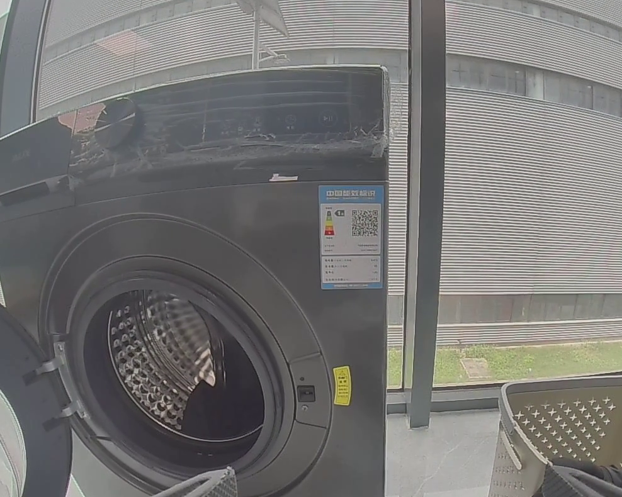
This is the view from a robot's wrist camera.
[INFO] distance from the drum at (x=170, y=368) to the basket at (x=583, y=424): 91.8 centimetres
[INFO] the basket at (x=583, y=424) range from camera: 49.3 centimetres
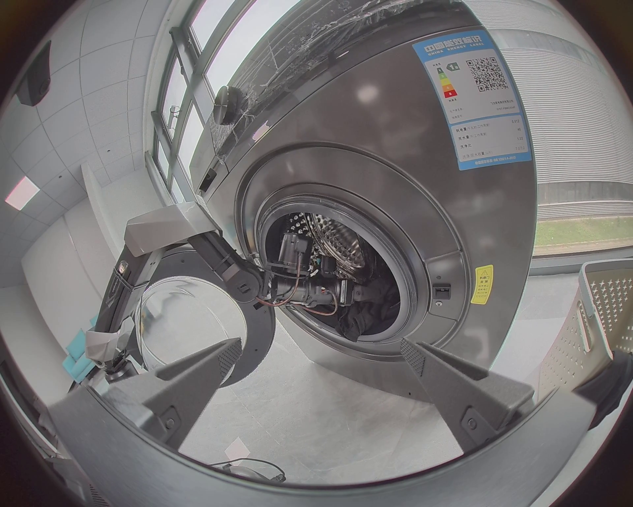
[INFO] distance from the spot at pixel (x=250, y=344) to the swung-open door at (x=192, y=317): 18.4 centimetres
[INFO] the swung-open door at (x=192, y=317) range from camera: 31.5 centimetres
